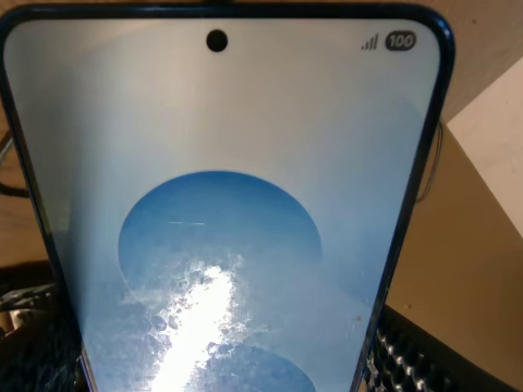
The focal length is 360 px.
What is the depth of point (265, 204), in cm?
7.2
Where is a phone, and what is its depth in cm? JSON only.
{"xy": [224, 124], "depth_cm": 6.6}
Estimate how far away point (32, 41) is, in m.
0.061
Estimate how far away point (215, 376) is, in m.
0.095
